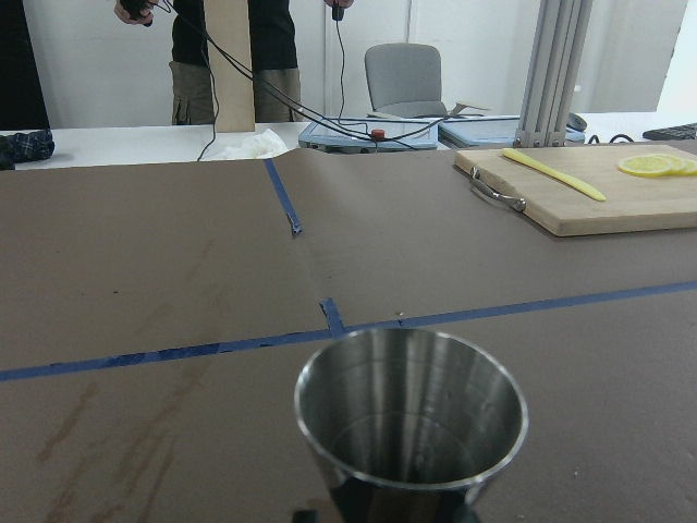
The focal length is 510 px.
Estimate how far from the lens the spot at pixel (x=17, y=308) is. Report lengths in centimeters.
34.1 cm

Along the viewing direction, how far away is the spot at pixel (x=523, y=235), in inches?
18.4 in

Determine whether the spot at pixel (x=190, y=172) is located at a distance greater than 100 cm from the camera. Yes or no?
no

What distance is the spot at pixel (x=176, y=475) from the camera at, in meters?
0.226 m

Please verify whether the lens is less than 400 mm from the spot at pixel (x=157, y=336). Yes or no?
yes

